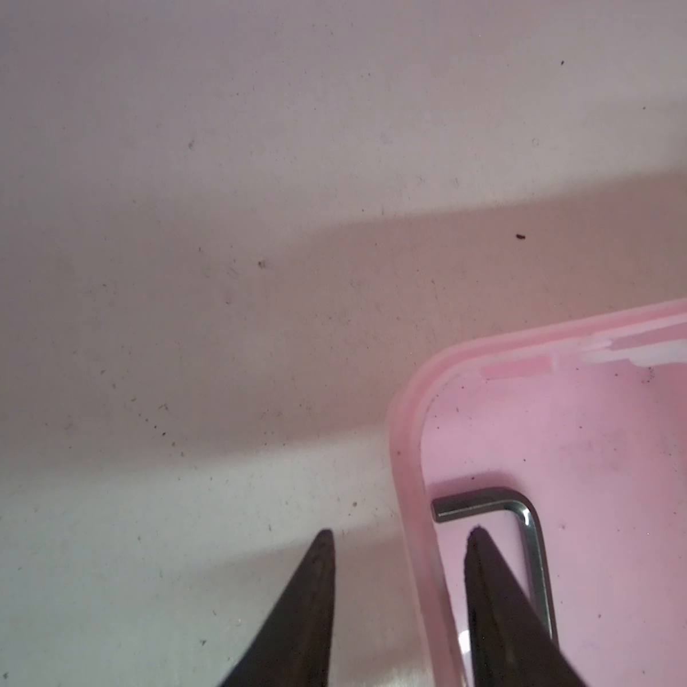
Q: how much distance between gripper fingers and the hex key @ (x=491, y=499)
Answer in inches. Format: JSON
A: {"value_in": 3.3}
